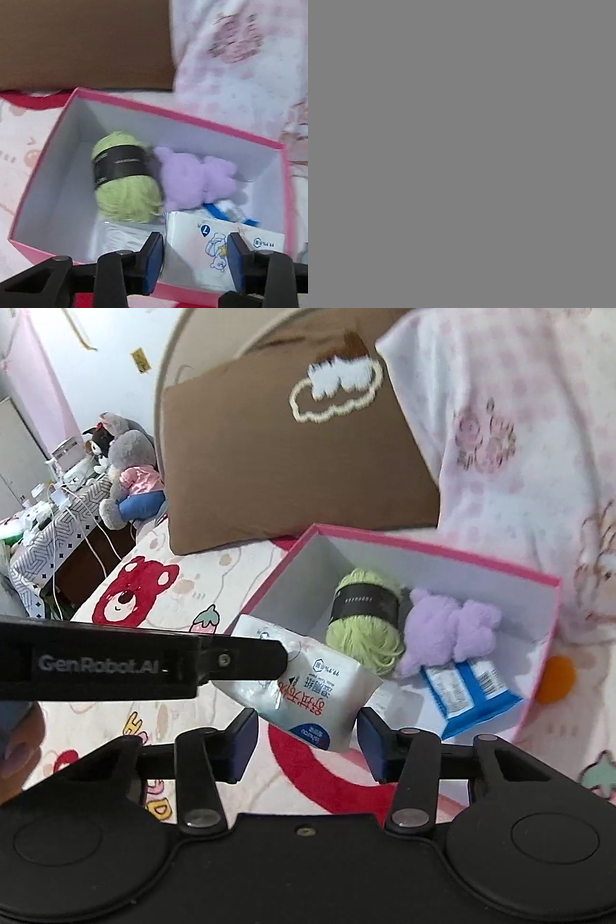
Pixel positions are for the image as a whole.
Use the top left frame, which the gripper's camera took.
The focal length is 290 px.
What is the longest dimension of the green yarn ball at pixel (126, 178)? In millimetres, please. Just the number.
112
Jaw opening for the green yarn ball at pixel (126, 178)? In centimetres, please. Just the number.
7.2
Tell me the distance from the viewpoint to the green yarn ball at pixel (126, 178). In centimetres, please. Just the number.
33.1
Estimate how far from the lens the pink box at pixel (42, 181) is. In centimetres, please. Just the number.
29.1
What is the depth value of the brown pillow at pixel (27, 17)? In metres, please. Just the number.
0.341
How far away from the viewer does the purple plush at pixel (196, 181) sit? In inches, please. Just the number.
14.7
